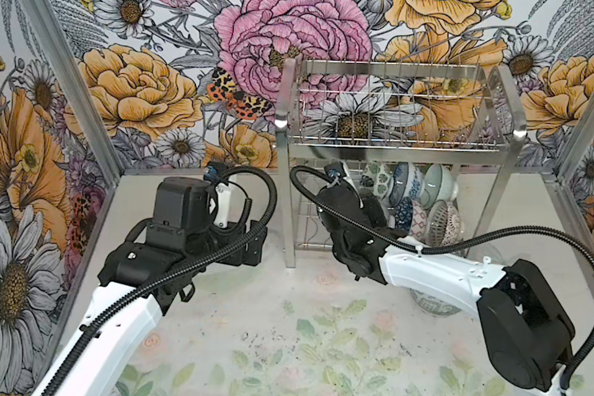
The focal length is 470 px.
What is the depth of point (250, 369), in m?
0.899
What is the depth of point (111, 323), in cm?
47.2
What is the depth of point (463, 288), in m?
0.580
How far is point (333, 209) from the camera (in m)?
0.734
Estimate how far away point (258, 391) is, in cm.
86.9
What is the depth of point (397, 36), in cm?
98.9
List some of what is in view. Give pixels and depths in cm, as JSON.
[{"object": "blue floral porcelain bowl", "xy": [415, 177], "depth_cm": 105.4}, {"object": "mint green glazed bowl", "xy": [439, 183], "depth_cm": 105.2}]
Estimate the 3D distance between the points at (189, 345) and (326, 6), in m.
0.724
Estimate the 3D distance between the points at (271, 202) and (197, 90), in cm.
61.2
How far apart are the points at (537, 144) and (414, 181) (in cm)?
40.8
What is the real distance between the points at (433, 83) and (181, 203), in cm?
72.5
